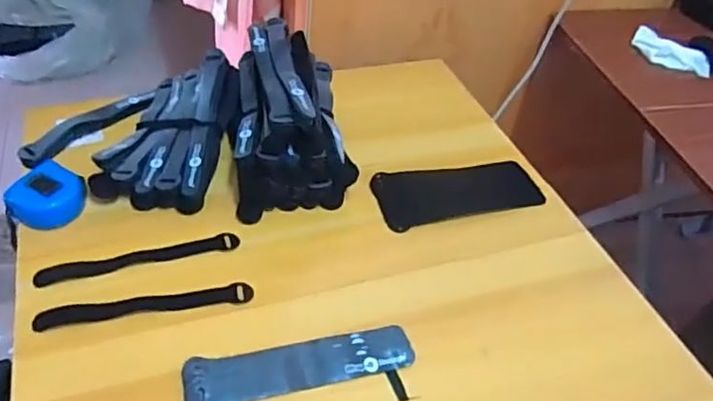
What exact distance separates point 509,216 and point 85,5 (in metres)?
1.750

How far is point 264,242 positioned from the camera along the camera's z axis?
64.0cm

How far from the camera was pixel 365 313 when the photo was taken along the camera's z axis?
58.4cm

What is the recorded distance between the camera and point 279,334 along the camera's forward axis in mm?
560

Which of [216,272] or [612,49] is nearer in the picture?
[216,272]

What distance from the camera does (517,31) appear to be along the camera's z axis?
3.445ft

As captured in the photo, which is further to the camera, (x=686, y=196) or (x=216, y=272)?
(x=686, y=196)

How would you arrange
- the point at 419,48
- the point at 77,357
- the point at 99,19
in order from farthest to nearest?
the point at 99,19 → the point at 419,48 → the point at 77,357

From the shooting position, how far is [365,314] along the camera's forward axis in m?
0.583

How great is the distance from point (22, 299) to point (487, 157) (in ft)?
1.764

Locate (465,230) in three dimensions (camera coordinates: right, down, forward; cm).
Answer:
(11.9, 3.3, 67.4)

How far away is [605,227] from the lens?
1.057m

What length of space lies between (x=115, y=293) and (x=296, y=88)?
0.272 metres

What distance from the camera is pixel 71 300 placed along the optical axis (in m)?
0.565

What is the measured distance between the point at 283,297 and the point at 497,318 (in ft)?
0.676

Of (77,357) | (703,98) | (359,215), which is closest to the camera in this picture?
(77,357)

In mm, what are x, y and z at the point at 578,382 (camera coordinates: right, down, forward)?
(191, 157, 535)

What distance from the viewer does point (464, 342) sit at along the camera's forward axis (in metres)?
0.568

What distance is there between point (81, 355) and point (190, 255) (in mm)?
149

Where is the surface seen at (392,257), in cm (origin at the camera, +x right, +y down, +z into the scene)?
(3.8, 6.0, 64.7)

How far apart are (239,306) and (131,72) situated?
4.181 ft

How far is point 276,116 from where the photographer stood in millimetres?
607
